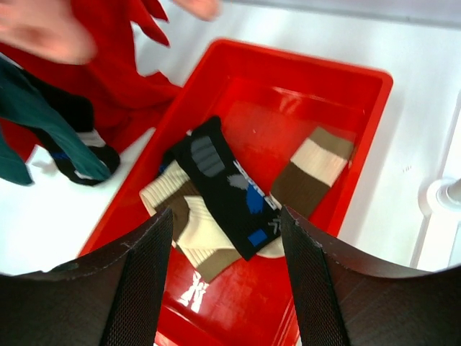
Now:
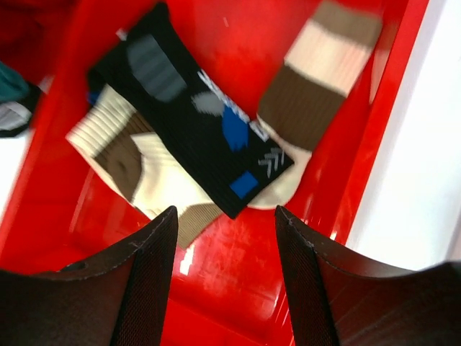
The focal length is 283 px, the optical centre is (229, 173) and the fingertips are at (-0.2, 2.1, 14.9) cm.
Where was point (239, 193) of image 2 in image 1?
[253, 242]
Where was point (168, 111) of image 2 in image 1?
[210, 182]
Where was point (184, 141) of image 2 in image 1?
[219, 204]
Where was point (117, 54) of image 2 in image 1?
[184, 144]
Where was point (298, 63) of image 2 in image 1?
[299, 163]
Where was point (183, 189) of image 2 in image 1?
[213, 236]
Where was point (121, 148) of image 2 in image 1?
[176, 203]
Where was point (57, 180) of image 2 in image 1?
[126, 220]
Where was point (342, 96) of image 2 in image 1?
[327, 187]
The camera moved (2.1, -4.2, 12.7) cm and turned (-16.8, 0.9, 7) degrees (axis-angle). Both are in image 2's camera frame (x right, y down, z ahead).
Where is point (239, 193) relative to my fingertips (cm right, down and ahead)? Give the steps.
Match in image 1: (253, 242)
Lens distortion: small
With the camera's turn undone = (253, 242) rotated by (16.8, -0.9, -7) degrees = (251, 155)
Shift in y = 155 − 193 = -38 px
Pixels from centre = 155 − 173 = -18 px
Depth = (focal length × move down − pixels from centre × move ahead) ÷ shift = (283 × (-4.2) − (-18) × 12.7) ÷ (-38) = (-1188.6 − (-228.6)) ÷ (-38) = -960 ÷ (-38) = 25.3 cm
Right of the camera = (x − centre x) × depth ÷ focal length = (239 − 229) × 25.3 ÷ 283 = 0.9 cm
Down from the camera = (y − centre y) × depth ÷ focal length = (193 − 173) × 25.3 ÷ 283 = 1.8 cm
Offset = (right, down, depth) − fingertips = (0.9, 1.8, 25.3) − (-0.2, 2.1, 14.9) = (1.1, -0.3, 10.4) cm
Between the fingers? no
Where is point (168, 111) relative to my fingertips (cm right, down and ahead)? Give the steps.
Match in image 1: (210, 182)
Lens distortion: small
With the camera's turn undone = (210, 182) rotated by (16.8, -0.9, -7) degrees = (201, 100)
Shift in x = 201 − 168 = 33 px
Pixels from centre = 201 − 229 = -28 px
Depth = (focal length × move right − pixels from centre × move ahead) ÷ shift = (283 × 2.1 − (-28) × 12.7) ÷ 33 = (594.3 − (-355.6)) ÷ 33 = 949.9 ÷ 33 = 28.8 cm
Right of the camera = (x − centre x) × depth ÷ focal length = (168 − 229) × 28.8 ÷ 283 = -6.2 cm
Down from the camera = (y − centre y) × depth ÷ focal length = (111 − 173) × 28.8 ÷ 283 = -6.3 cm
Offset = (right, down, depth) − fingertips = (-6.2, -6.3, 28.8) − (-0.2, 2.1, 14.9) = (-6.0, -8.4, 13.9) cm
Between the fingers? no
